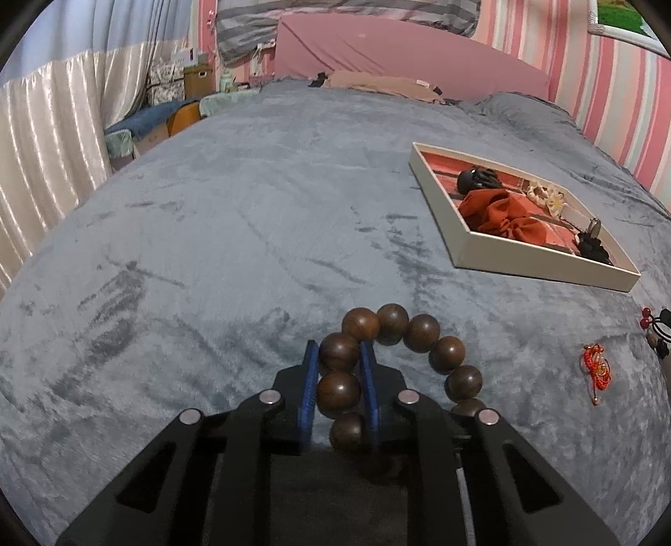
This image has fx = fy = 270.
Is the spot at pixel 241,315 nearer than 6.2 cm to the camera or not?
No.
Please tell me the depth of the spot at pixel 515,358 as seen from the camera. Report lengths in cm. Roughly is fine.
14
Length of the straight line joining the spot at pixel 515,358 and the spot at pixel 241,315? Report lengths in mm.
179
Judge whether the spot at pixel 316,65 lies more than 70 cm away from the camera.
Yes.
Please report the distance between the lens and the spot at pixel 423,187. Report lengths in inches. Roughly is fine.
11
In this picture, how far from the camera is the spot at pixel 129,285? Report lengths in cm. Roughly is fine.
16
